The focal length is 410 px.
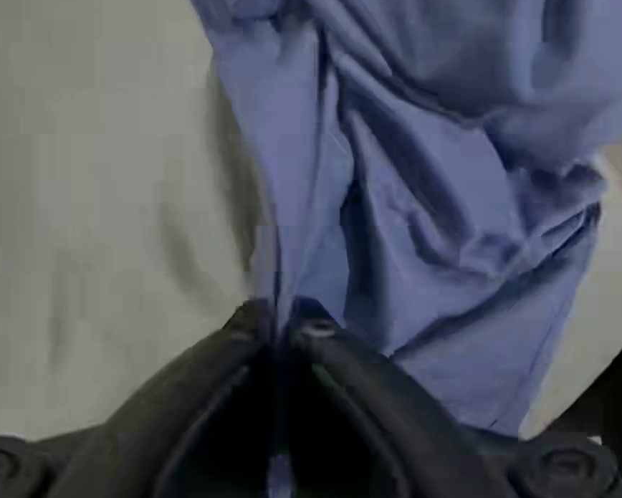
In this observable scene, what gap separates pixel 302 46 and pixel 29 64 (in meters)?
0.127

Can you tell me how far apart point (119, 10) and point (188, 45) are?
0.136 ft

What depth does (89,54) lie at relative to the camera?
147 millimetres

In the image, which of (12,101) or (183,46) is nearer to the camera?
(12,101)

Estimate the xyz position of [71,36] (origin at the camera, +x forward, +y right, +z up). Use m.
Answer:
(0.146, -0.110, 0.091)

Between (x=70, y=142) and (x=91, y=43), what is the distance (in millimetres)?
50

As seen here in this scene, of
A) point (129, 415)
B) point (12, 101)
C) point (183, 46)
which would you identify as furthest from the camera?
point (183, 46)

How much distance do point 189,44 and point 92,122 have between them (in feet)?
0.190

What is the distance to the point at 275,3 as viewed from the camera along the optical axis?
171mm

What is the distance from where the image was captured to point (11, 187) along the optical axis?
13.2 centimetres

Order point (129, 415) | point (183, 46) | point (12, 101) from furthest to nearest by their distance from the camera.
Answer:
point (183, 46) → point (12, 101) → point (129, 415)

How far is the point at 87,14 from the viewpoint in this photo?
0.149 meters

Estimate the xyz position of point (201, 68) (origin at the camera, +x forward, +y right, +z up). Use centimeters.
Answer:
(16.2, -4.8, 7.8)

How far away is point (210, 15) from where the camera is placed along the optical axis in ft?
0.548

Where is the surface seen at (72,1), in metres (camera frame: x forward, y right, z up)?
(0.148, -0.117, 0.114)

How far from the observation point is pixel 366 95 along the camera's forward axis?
17.2 cm

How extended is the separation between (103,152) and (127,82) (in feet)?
0.110

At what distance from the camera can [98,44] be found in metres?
0.149

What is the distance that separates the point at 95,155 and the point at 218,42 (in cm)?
7.6

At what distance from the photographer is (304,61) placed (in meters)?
0.166

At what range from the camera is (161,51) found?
0.517 feet
